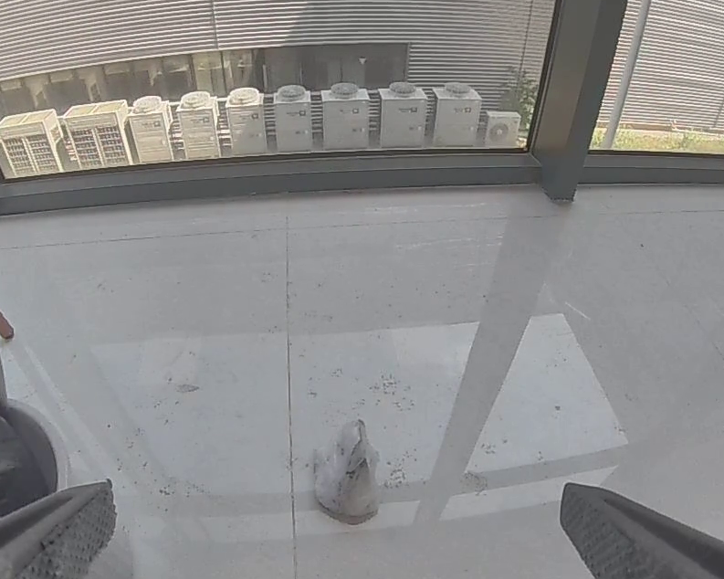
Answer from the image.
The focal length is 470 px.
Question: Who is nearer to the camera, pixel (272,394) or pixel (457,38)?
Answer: pixel (272,394)

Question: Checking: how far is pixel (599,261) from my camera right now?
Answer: 0.960 metres

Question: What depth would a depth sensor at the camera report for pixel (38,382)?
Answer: 0.696 metres

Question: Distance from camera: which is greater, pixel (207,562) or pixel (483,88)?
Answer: pixel (483,88)

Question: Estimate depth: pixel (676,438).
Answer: 0.660 metres

